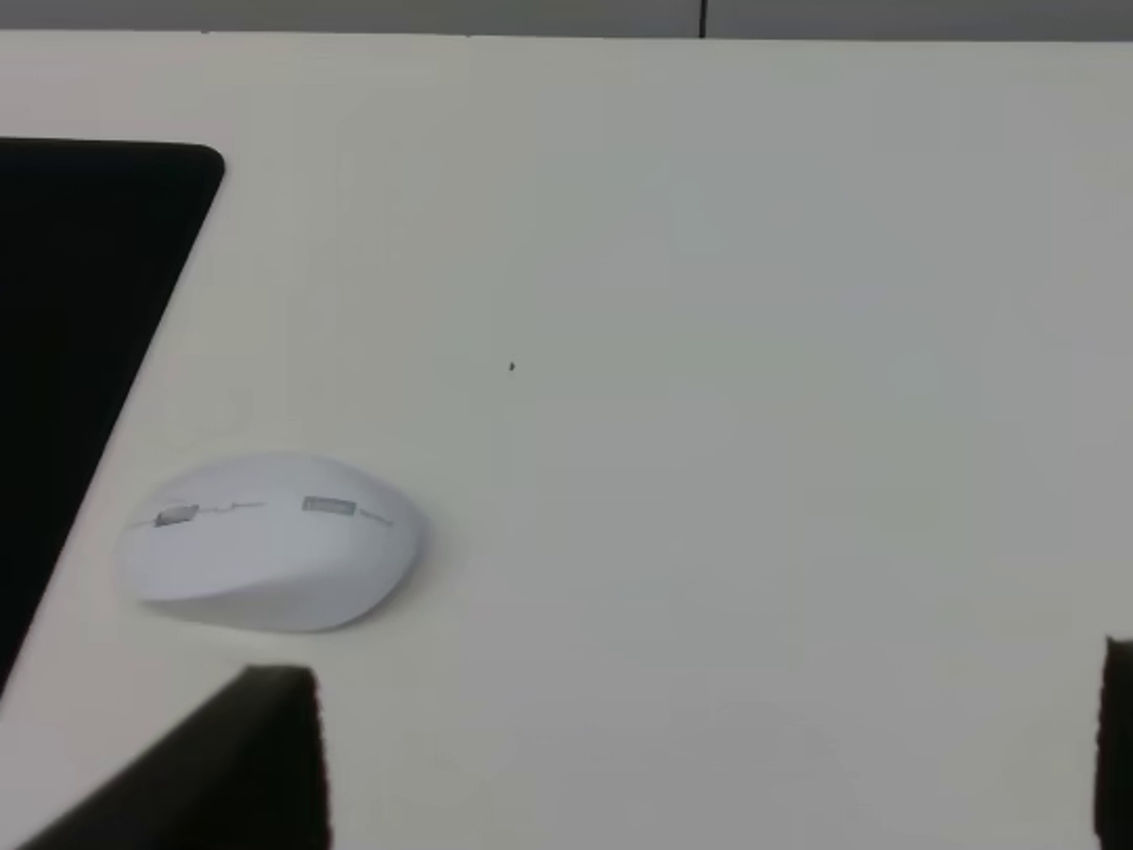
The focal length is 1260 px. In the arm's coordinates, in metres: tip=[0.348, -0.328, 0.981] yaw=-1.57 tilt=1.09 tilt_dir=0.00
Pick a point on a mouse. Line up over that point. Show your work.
Mouse: at (275, 543)
Spot straight below the gripper: below the image
Offset right in the image ≈ -0.123 m
Offset up in the image ≈ 0.159 m
Image right, in the arm's axes = (cos(yaw), sin(yaw)) = (cos(-1.57), sin(-1.57)) = (0.001, -1.000)
Image up, in the arm's axes = (-sin(yaw), cos(yaw)) = (1.000, 0.001)
Move = offset right * image right + offset up * image up = -0.123 * (0.001, -1.000) + 0.159 * (1.000, 0.001) = (0.159, 0.123) m
Goal = tip + move = (0.348, -0.328) + (0.159, 0.123) = (0.507, -0.205) m
Length of the move = sqrt(0.159^2 + 0.123^2) = 0.201 m
Lined up to begin with (within 0.02 m)? 0.201 >= 0.02, so no
